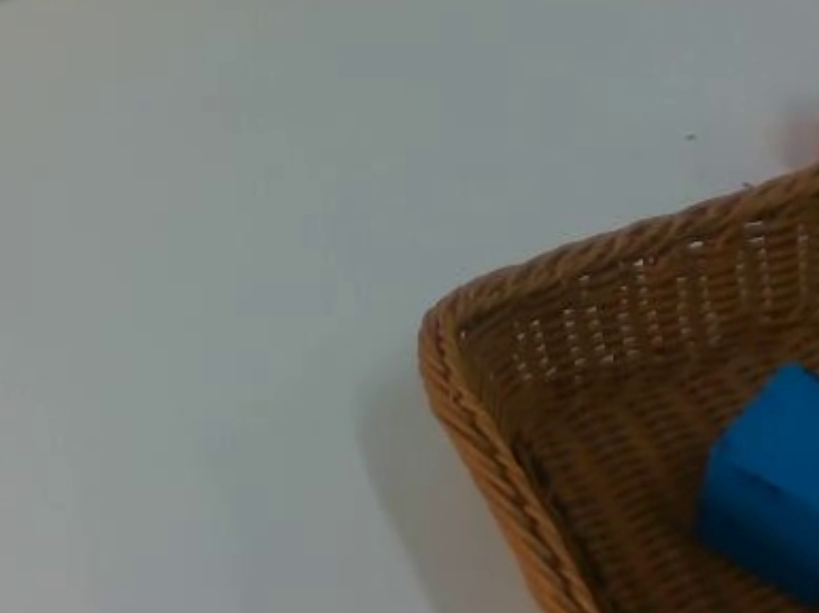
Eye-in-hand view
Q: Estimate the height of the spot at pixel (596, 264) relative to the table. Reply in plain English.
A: Its height is 6.2 cm.
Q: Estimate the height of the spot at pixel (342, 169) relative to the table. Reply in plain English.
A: It's 0.0 cm up.
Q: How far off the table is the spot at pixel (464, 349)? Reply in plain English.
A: It's 5.7 cm up.
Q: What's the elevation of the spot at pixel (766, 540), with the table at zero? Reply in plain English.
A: Its height is 3.3 cm.
